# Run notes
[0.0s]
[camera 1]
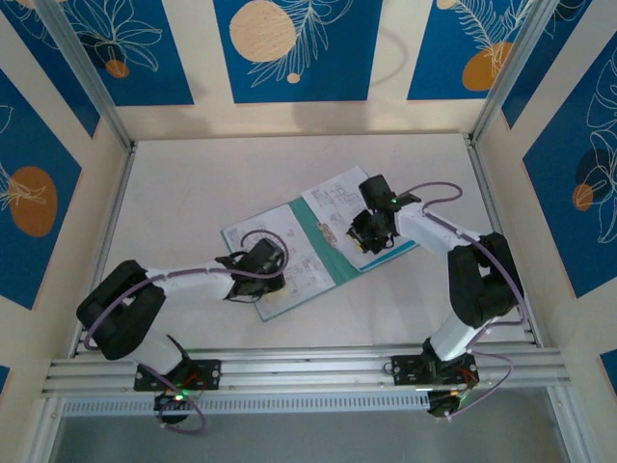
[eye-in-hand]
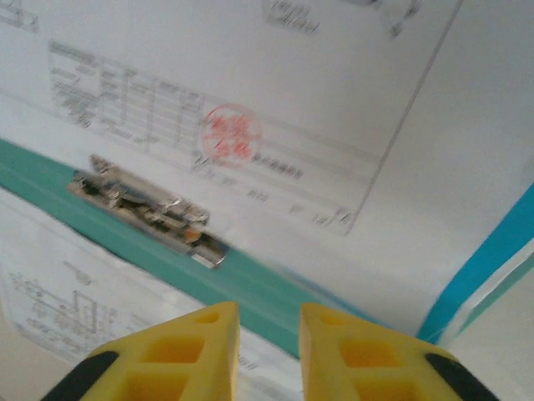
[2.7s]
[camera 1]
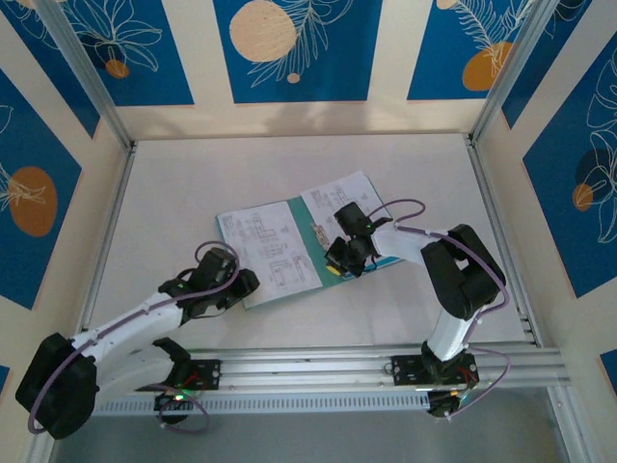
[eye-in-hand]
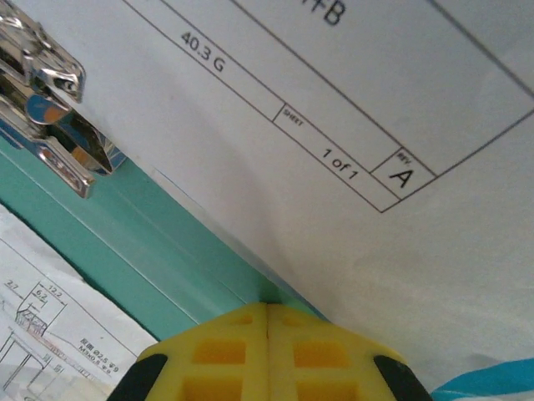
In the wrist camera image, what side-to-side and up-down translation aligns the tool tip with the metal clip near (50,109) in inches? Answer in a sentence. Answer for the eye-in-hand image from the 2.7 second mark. Translate 1.8 in to the left and 2.3 in up.
